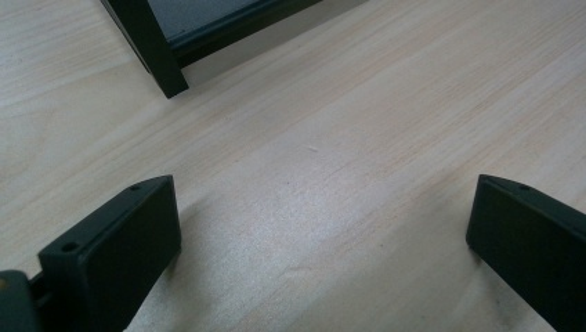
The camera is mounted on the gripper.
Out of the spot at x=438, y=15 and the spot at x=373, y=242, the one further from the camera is the spot at x=438, y=15.
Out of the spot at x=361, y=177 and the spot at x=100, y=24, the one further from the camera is the spot at x=100, y=24.
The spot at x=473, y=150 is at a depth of 95 mm.
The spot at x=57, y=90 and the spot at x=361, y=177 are 110 mm apart.
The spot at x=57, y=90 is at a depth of 106 mm.
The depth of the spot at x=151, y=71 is 93 mm.
